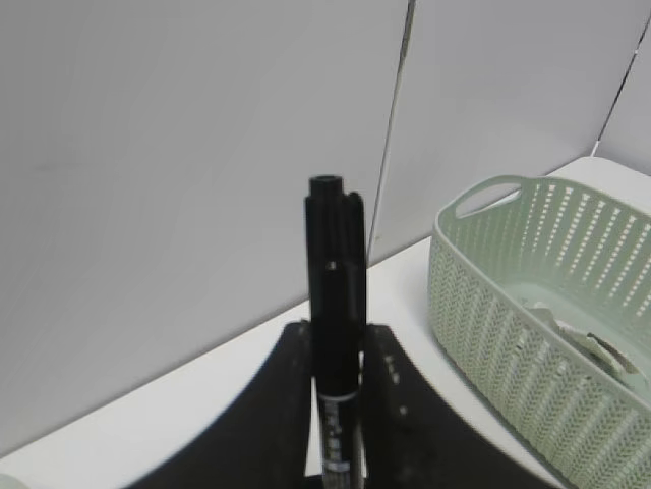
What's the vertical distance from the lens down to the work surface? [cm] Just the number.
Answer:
26.6
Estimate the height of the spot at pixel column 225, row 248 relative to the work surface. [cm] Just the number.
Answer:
7.7
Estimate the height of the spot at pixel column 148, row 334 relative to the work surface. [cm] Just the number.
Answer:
3.6
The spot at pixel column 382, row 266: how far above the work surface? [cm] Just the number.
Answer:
0.0
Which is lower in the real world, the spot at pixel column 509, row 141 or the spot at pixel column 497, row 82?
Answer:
spot at pixel column 509, row 141
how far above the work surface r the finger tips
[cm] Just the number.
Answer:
16.8
